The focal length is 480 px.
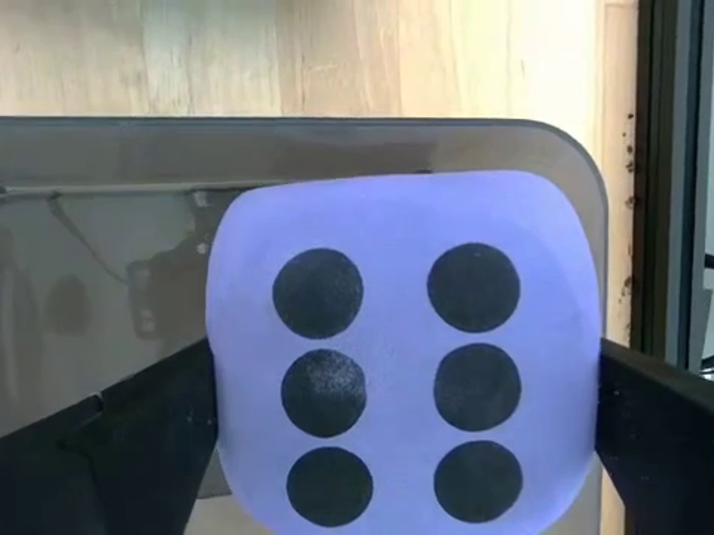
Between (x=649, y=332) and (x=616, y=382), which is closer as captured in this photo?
(x=616, y=382)

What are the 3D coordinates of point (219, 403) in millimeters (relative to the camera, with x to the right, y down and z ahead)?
(-27, 26, 92)

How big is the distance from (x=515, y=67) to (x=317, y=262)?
159 mm

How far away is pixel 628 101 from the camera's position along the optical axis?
21.5cm

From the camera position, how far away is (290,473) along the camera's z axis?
0.292 ft

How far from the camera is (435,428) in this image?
8.8 centimetres

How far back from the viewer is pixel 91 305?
0.170 m

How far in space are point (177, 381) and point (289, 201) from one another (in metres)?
0.037

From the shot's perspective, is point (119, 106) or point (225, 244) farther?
point (119, 106)

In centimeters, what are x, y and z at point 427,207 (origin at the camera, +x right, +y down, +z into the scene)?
(1.3, -1.1, 8.6)

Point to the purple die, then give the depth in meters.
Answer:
(402, 349), 0.087 meters

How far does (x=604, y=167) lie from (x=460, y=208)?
163 millimetres

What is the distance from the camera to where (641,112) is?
213 millimetres

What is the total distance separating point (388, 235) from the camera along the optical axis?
0.086 m

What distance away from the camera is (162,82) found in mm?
170

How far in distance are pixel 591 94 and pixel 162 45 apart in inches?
6.96

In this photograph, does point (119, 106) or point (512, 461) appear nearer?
point (512, 461)

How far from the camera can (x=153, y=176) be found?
0.560ft
